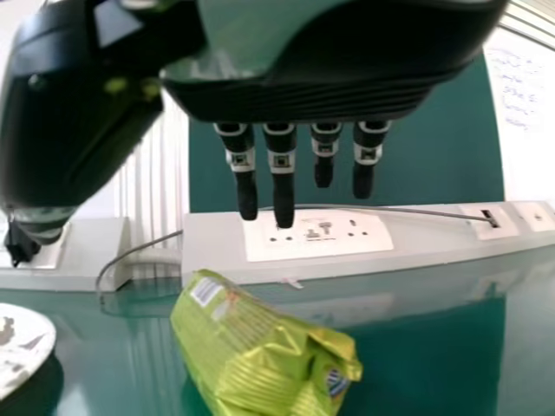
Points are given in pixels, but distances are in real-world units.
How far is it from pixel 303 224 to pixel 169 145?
26.6 cm

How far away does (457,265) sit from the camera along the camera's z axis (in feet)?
1.608

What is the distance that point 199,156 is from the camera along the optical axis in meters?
0.539

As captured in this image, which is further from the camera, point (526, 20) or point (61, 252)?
point (526, 20)

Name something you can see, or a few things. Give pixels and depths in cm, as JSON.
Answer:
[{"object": "biscuit packet", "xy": [261, 351], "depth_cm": 10.0}]

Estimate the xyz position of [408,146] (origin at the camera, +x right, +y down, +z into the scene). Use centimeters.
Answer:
(22.4, -12.3, 62.4)

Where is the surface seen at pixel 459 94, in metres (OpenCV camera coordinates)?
(0.365, -0.255, 0.658)

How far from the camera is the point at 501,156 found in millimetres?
686

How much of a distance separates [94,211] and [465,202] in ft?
2.367

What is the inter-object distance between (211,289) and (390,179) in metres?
0.514

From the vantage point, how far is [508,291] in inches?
13.22

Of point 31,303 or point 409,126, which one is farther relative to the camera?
point 409,126

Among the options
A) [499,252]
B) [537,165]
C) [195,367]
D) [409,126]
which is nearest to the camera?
[195,367]

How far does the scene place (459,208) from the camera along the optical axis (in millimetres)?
596

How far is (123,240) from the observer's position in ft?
1.521

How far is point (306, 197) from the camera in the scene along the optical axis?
57.3 centimetres

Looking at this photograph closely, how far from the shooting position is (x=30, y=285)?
371 millimetres

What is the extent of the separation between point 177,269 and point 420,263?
1.293ft
